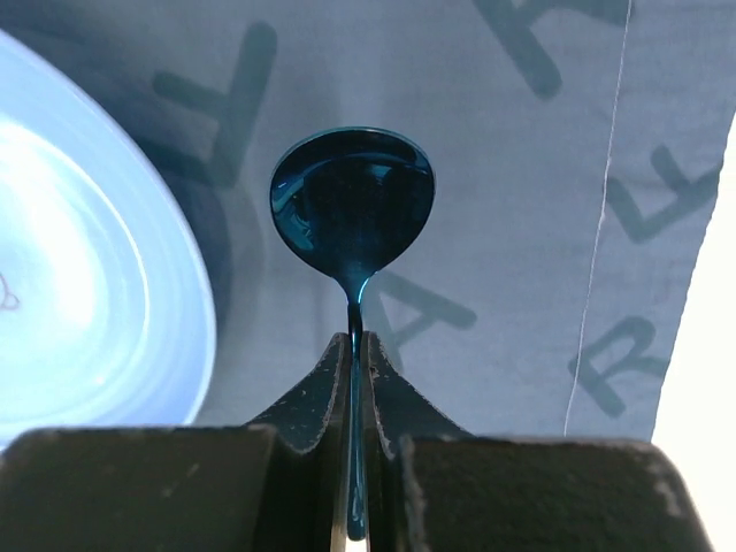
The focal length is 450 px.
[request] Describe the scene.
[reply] A shiny dark blue spoon is seen from above, with its handle between the dark jaws of a gripper. Below it is a grey-blue cloth with darker letters and a stitched line near its right edge. Part of a round, light blue dish is visible on the left.
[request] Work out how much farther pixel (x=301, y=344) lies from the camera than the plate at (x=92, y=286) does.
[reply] ~2.7cm
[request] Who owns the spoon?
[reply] The photo doesn't show who owns it, so I can't tell.
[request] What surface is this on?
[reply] It's a grey-blue cloth printed with darker letters.
